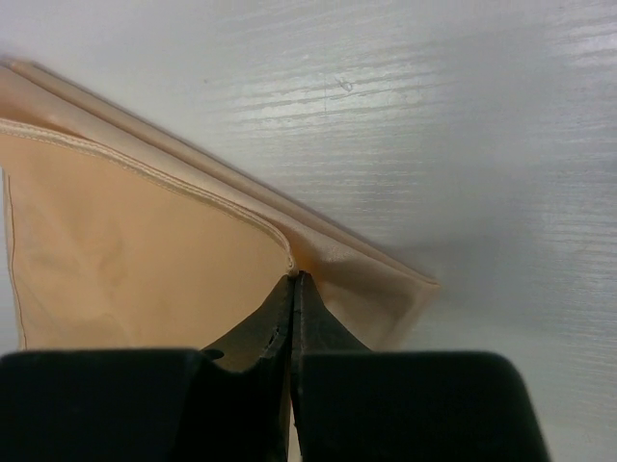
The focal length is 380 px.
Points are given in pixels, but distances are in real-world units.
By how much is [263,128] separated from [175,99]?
0.045 m

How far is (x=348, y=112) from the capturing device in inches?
5.35

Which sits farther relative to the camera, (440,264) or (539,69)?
(440,264)

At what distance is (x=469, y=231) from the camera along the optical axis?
0.434 feet

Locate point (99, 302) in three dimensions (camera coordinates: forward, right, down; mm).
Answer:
(235, -131, 43)

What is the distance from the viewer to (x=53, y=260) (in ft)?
0.786

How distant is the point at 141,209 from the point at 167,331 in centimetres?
7.4

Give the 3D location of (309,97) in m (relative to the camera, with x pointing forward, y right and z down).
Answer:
(0.140, 0.000, -0.050)

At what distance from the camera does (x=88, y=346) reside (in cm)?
25.9

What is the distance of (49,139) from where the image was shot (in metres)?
0.196

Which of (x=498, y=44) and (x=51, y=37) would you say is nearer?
(x=498, y=44)

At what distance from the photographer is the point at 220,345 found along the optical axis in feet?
0.266

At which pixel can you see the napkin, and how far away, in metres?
(135, 241), 0.202 metres

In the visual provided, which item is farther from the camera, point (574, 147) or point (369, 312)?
point (369, 312)

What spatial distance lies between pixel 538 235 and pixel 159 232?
6.55 inches

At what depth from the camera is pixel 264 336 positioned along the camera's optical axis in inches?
3.39

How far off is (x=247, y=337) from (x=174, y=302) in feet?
0.447

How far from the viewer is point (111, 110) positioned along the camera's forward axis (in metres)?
0.180
